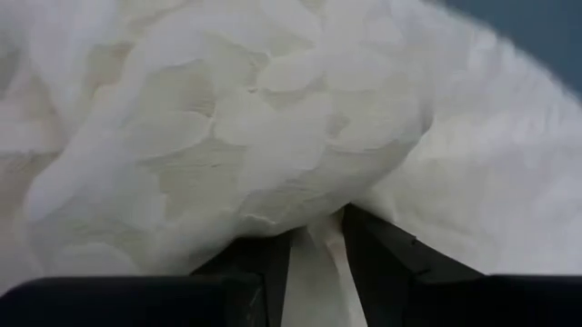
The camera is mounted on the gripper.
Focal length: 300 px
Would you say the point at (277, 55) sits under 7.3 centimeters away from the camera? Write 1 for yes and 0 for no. 0
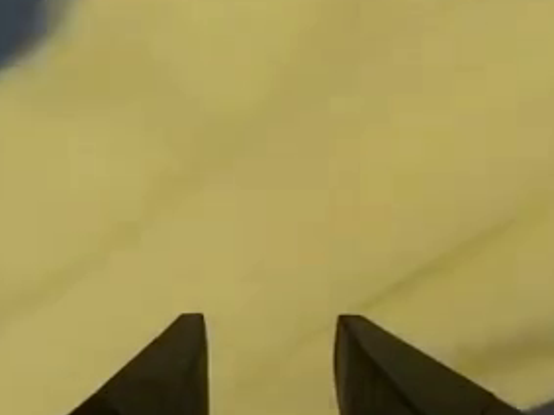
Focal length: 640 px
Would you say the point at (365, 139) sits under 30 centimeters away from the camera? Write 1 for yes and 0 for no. 1
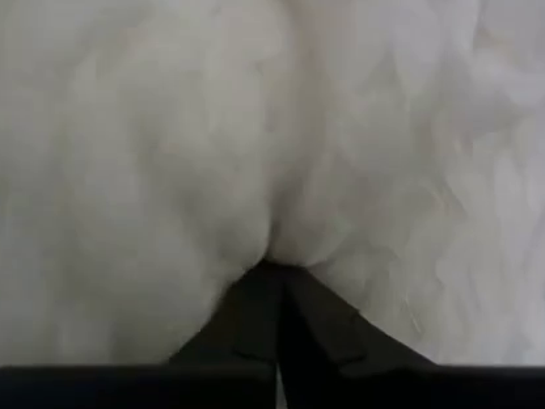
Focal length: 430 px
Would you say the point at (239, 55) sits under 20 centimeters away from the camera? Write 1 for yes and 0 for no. 1
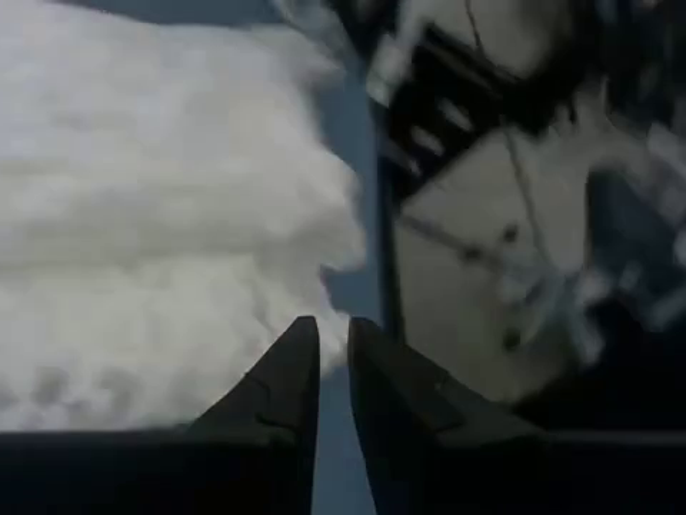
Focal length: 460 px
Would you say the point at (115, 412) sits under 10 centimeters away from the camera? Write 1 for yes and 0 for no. 0
